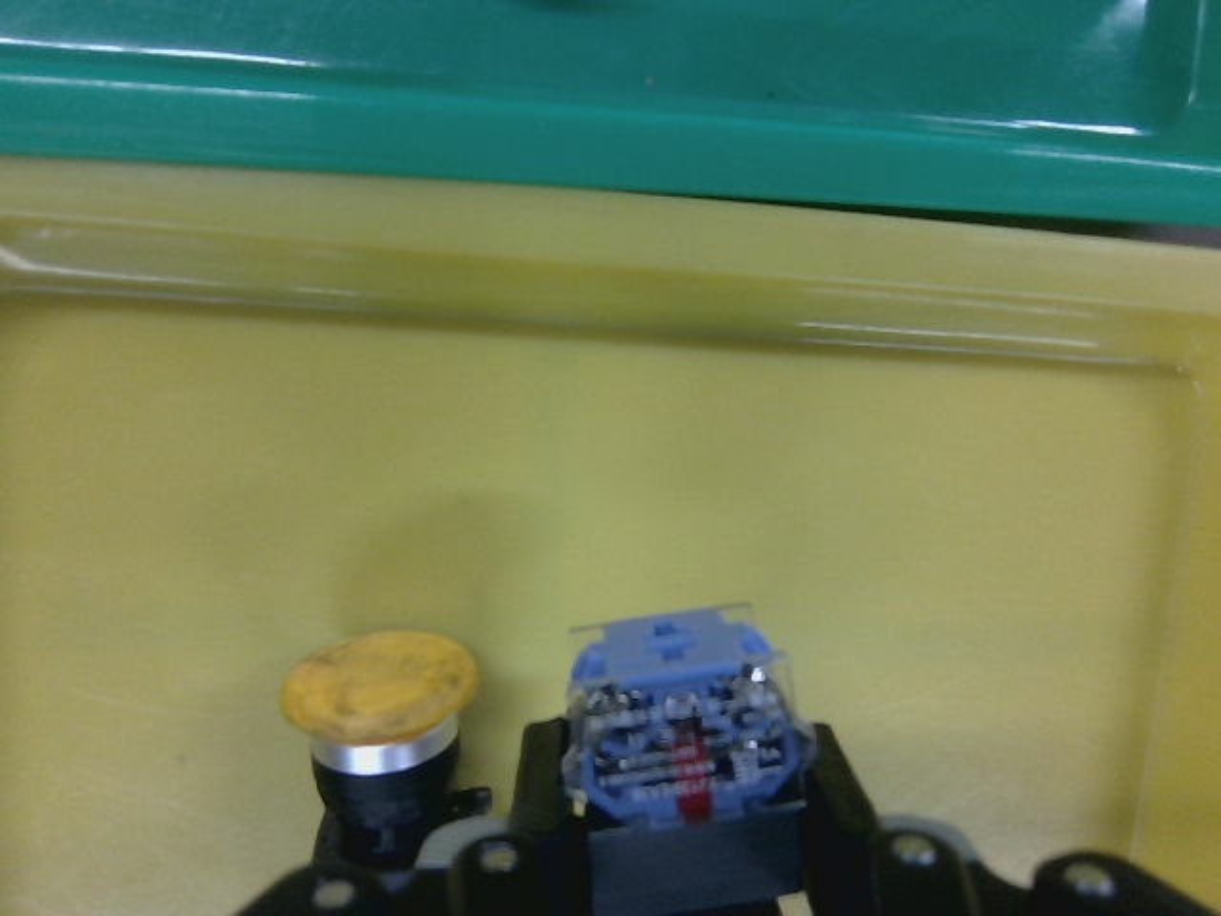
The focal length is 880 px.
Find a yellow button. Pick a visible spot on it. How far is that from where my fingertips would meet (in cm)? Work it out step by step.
Where the fingertips would meet: pixel (681, 783), depth ≈ 16.0 cm
Yellow button: pixel (378, 687), depth ≈ 17.9 cm
Ahead = object depth - fingertip depth = 17.9 - 16.0 = 1.9 cm
Right of the fingertips ≈ -6.0 cm
Down from the fingertips ≈ -1.2 cm
Straight-line distance = √(ahead² + right² + down²) = √(1.9² + (-6.0)² + (-1.2)²) = 6.4 cm
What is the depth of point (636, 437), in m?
0.203
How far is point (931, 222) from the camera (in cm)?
18.5
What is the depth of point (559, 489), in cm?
20.2
